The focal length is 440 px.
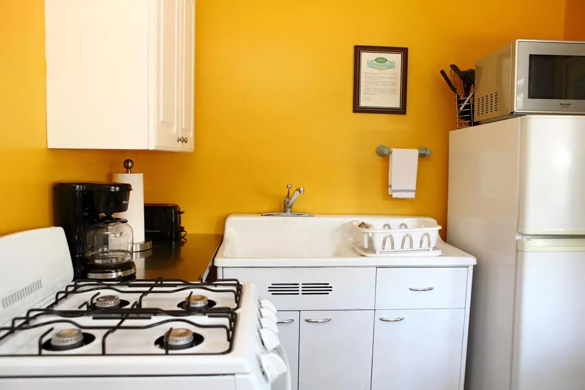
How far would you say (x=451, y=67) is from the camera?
225cm

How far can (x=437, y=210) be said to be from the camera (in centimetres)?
251

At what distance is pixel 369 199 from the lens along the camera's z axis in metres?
2.48

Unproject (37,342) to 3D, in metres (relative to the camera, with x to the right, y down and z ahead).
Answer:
(-0.52, 0.30, 0.91)

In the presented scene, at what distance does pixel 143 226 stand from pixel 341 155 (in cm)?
110

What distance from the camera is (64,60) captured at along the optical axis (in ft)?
4.78

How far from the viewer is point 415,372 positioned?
1.92 meters

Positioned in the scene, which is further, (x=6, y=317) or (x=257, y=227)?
(x=257, y=227)

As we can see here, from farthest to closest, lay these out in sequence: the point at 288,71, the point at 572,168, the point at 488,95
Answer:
the point at 288,71 → the point at 488,95 → the point at 572,168

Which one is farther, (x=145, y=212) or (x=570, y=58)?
(x=145, y=212)

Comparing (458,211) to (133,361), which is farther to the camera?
(458,211)

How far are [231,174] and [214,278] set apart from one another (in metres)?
0.58

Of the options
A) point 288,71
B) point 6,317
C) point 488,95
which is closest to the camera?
point 6,317

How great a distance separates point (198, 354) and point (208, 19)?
196 centimetres

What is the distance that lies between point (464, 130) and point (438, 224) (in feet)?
1.88

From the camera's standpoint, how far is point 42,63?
4.70 ft

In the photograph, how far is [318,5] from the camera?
2.39 m

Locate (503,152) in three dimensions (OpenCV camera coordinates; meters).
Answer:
(0.86, -0.17, 1.81)

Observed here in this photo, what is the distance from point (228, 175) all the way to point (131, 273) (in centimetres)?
99

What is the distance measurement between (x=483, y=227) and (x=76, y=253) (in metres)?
1.64

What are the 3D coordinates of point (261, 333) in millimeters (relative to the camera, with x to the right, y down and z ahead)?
(-71, 317, 1017)

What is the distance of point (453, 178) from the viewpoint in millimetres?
2314

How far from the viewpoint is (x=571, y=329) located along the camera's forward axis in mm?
1730
